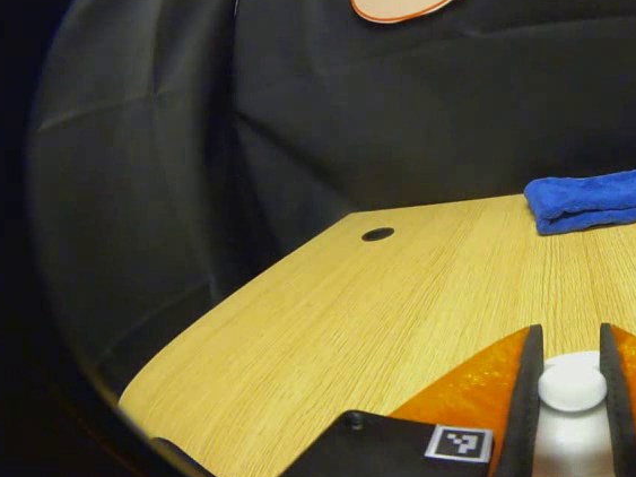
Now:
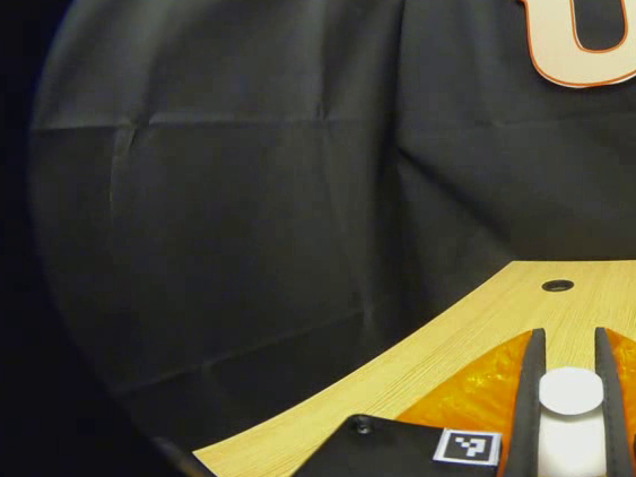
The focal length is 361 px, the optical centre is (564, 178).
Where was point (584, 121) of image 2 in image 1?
[401, 56]
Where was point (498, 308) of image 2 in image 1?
[312, 262]
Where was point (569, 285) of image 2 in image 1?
[389, 233]
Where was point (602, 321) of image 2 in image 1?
[401, 269]
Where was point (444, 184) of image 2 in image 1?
[280, 142]
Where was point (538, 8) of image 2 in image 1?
out of view
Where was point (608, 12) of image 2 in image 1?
out of view
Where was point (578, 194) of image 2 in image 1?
[398, 136]
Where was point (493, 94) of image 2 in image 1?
[316, 42]
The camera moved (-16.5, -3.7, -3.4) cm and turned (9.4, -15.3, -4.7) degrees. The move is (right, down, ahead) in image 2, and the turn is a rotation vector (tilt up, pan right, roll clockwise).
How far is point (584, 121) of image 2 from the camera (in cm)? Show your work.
Same point in image 1: (401, 56)
Lens distortion: too large to triangulate
Estimated depth ≈ 72.3 cm
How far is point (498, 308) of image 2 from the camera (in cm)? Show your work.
Same point in image 1: (312, 262)
Lens distortion: too large to triangulate
Estimated depth ≈ 54.2 cm
